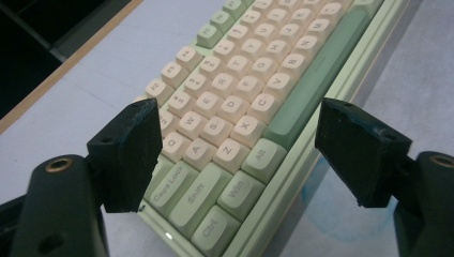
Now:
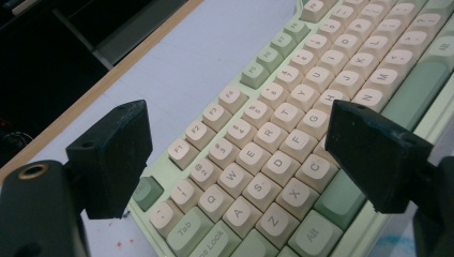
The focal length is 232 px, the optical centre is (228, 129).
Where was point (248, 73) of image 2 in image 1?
[203, 34]
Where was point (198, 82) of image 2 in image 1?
[159, 56]
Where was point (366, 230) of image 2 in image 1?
[306, 147]
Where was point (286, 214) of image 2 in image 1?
[238, 143]
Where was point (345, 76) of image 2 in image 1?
[287, 28]
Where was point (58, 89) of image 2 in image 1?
[12, 92]
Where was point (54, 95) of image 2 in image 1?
[8, 99]
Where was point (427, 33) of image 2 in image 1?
out of view
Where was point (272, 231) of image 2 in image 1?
[226, 158]
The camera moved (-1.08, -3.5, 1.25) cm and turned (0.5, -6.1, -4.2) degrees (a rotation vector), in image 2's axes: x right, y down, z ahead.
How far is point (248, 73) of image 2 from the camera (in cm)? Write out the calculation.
Same point in image 1: (203, 34)
Lens distortion: small
Without the rotation = (203, 34) rotated by (-0.5, 6.1, 4.2) degrees = (235, 36)
Shift in y = 36 - 73 = -37 px
Pixels from centre = 36 - 129 = -93 px
Depth = (focal length × move down - pixels from centre × move ahead) / shift = (232 × (-3.5) - (-93) × 1.25) / (-37) = (-812 - (-116.25)) / (-37) = -695.75 / (-37) = 18.8 cm
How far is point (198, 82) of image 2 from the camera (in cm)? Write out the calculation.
Same point in image 1: (159, 56)
Lens distortion: small
Without the rotation = (159, 56) rotated by (-0.5, 6.1, 4.2) degrees = (191, 56)
Shift in y = 56 - 82 = -26 px
Pixels from centre = 56 - 129 = -73 px
Depth = (focal length × move down - pixels from centre × move ahead) / shift = (232 × (-3.5) - (-73) × 1.25) / (-26) = (-812 - (-91.25)) / (-26) = -720.75 / (-26) = 27.7 cm
